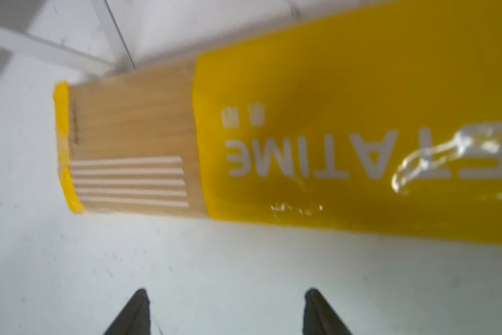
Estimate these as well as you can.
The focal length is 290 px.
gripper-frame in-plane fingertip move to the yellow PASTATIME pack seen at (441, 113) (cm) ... 6.8 right; 5.3 up
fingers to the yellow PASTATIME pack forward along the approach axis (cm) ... 2.2
